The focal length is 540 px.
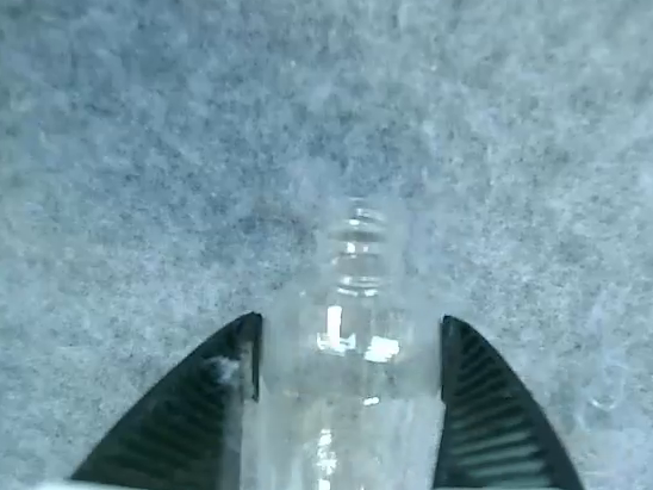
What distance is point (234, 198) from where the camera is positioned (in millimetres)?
129

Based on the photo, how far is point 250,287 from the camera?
0.455 ft

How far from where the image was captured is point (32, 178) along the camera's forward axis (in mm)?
129

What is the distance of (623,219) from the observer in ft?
0.42

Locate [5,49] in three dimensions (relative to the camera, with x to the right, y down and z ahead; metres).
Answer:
(-0.069, -0.042, 0.118)

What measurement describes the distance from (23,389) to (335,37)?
128 millimetres

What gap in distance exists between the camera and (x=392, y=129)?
121mm

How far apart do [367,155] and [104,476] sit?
0.08 m

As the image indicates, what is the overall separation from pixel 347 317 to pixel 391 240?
2.2 cm

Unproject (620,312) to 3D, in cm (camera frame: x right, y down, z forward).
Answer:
(7.5, 1.7, 13.6)

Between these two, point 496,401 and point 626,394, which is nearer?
point 496,401

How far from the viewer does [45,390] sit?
6.08 inches

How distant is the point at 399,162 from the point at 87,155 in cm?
7.2

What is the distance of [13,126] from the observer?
0.12 metres

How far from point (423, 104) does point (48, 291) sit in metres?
0.10

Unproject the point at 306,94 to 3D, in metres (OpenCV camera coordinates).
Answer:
(-0.004, -0.033, 0.119)

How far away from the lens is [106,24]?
11.5cm

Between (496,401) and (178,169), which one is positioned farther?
(178,169)

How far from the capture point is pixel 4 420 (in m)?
0.16

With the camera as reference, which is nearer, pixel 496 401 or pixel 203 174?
pixel 496 401

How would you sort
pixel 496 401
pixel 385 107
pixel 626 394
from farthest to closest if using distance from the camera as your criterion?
1. pixel 626 394
2. pixel 385 107
3. pixel 496 401

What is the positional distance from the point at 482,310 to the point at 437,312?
0.01 m

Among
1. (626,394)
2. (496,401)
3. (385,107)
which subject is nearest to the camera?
(496,401)
